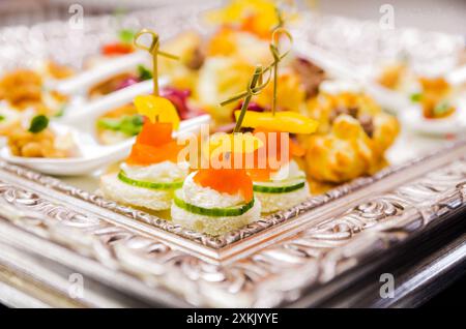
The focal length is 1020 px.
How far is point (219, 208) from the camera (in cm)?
44.7
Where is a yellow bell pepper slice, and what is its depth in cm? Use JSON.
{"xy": [279, 121], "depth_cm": 46.3}
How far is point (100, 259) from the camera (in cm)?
41.6
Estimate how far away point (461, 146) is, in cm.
57.3
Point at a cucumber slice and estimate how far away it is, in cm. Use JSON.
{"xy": [212, 210], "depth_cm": 44.7}
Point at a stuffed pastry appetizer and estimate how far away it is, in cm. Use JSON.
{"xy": [346, 133], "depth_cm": 55.4}
